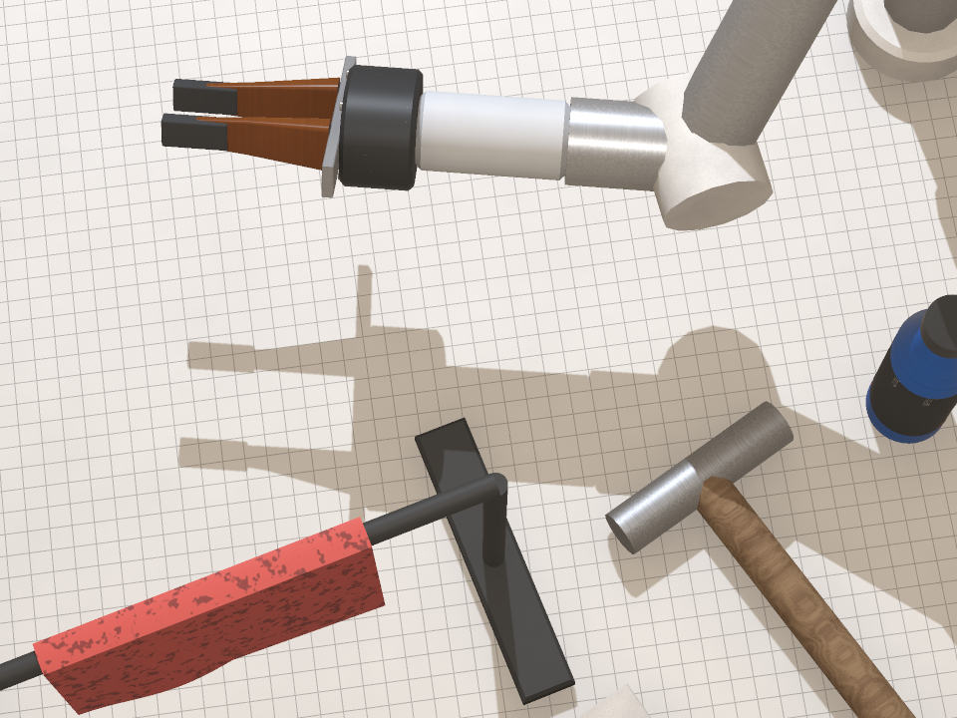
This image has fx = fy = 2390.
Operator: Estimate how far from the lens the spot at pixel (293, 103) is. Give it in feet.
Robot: 4.2ft
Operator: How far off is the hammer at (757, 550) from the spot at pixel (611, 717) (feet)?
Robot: 0.4ft
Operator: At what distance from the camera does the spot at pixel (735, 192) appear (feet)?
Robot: 4.1ft
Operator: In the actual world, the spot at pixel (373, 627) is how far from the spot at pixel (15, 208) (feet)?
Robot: 1.1ft
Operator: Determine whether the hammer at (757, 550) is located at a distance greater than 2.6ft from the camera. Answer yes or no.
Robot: Yes
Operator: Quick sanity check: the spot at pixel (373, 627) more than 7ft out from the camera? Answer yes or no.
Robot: No
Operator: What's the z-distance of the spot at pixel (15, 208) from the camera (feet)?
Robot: 4.5ft
